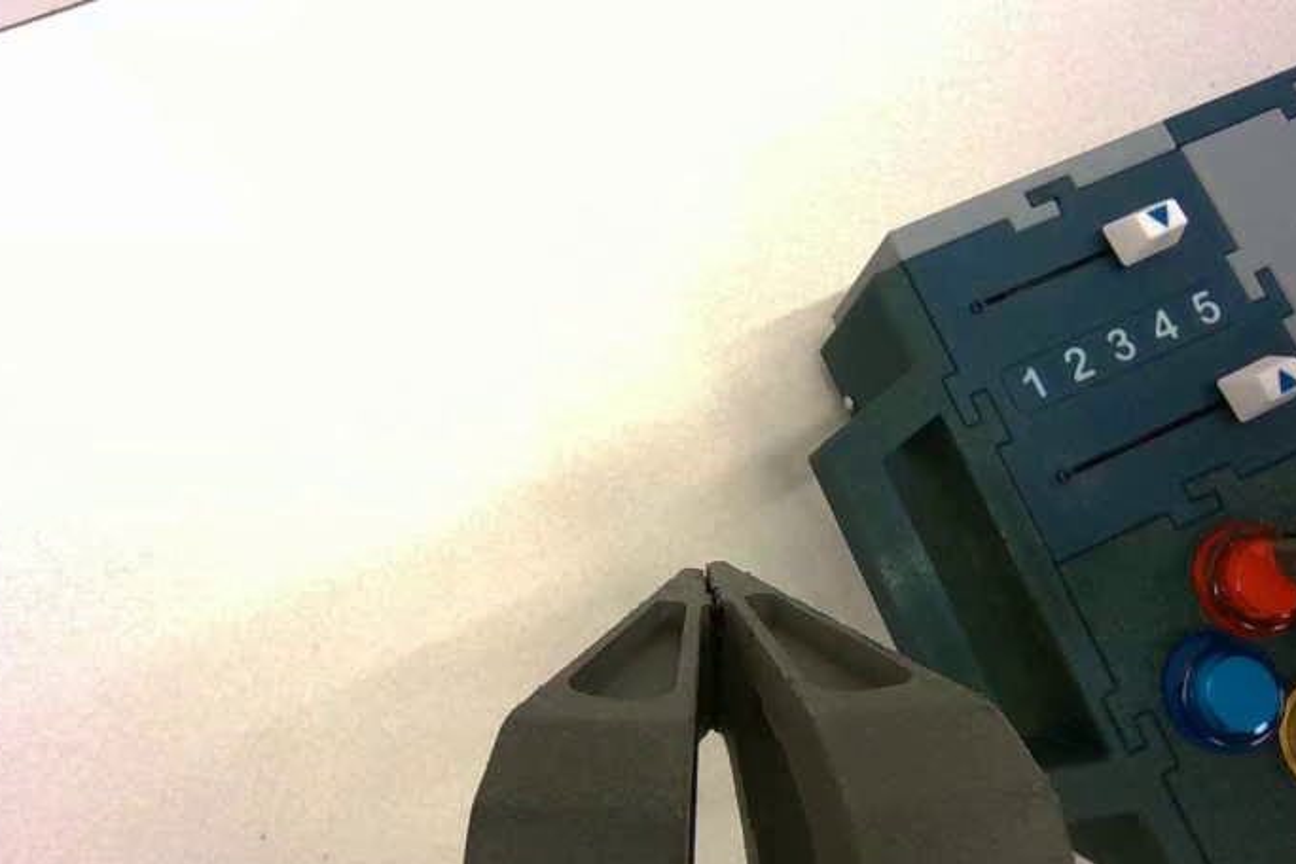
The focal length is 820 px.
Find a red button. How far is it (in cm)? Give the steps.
Position in the image: (1253, 597)
Endpoints: (1216, 531), (1273, 634)
Apparent size = √((1273 − 1216)² + (634 − 531)²) = 118 px
Actual size ≈ 3.1 cm
Depth = focal length × actual size ÷ apparent size = 820 × 3.1 ÷ 118 = 21.5 cm
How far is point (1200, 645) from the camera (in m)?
0.227
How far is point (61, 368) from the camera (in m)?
0.325
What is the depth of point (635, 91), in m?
0.351
